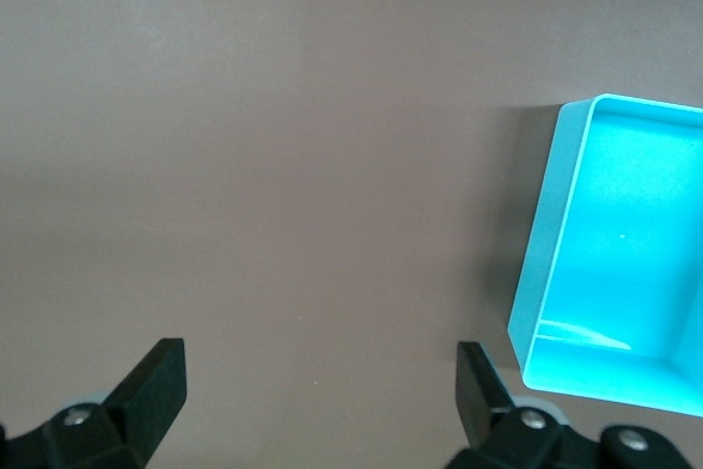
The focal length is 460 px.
(1) Where is the empty bin @ (556,242) left-right relative to the gripper fingers, and how far? A rough figure will do.
Solution: Around 22 cm to the right.
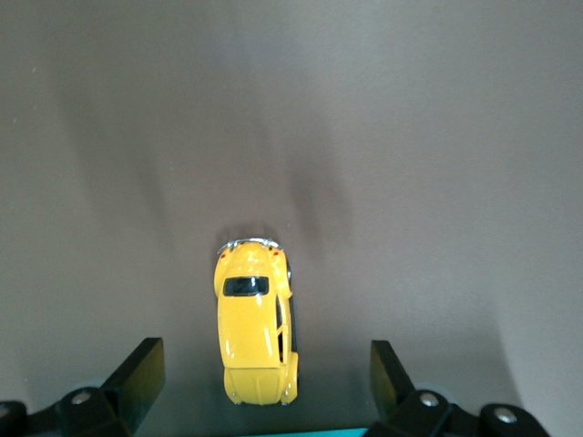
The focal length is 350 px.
(2) Where is the car @ (256,340) left-right relative to the gripper fingers, and how far? A rough figure will do.
Solution: Around 1 cm to the left.
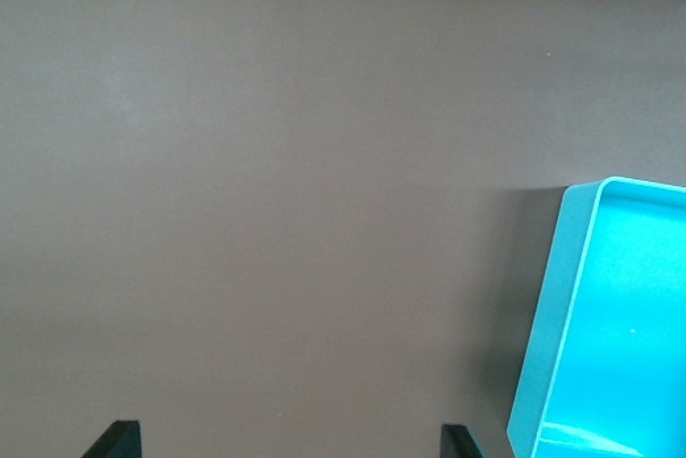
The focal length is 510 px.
(3) Where is the bin @ (544,355) left-right relative to the gripper fingers, and how far? A rough figure will do.
Solution: Around 23 cm to the right.
